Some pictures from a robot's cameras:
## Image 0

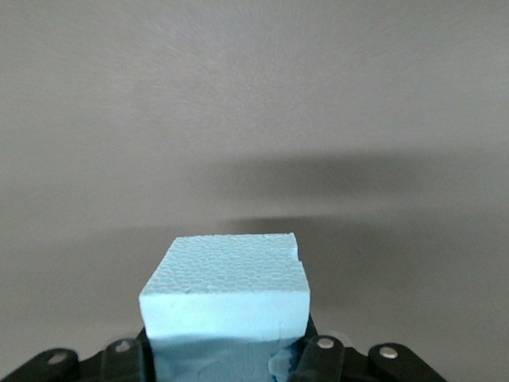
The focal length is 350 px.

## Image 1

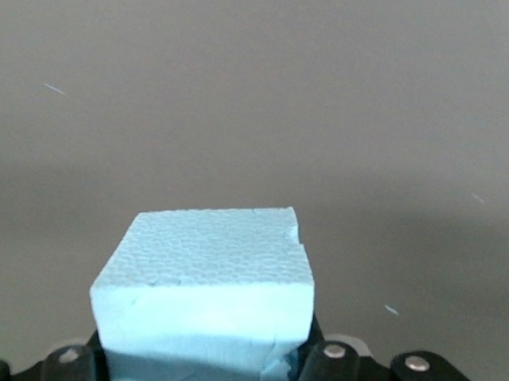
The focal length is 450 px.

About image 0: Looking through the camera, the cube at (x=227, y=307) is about 114 millimetres away.
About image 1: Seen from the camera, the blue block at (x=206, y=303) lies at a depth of 119 millimetres.
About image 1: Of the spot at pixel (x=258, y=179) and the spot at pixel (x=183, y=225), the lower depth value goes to the spot at pixel (x=183, y=225).
